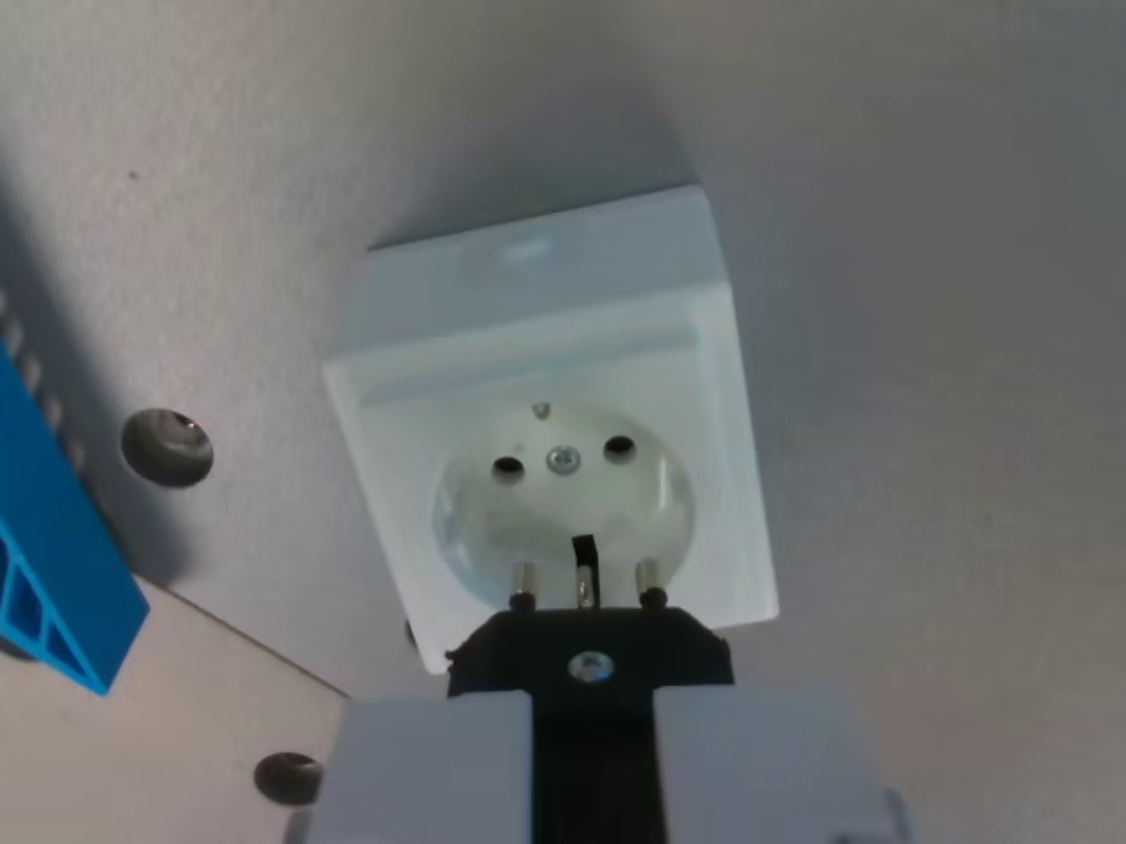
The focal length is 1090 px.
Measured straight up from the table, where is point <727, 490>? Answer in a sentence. Its height is 4.6 centimeters.
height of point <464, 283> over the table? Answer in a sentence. Its height is 2.4 centimeters.
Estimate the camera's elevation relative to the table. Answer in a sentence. The camera is at 18.6 centimeters.
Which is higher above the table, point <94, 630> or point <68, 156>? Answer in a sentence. It's point <94, 630>.
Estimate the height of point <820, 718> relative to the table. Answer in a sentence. It's 10.8 centimeters up.
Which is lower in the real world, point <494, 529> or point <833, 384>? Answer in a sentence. It's point <833, 384>.
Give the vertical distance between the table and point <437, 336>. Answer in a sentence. It's 4.2 centimeters up.
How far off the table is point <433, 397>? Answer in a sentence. Its height is 4.7 centimeters.
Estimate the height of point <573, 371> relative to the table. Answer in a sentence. It's 4.7 centimeters up.
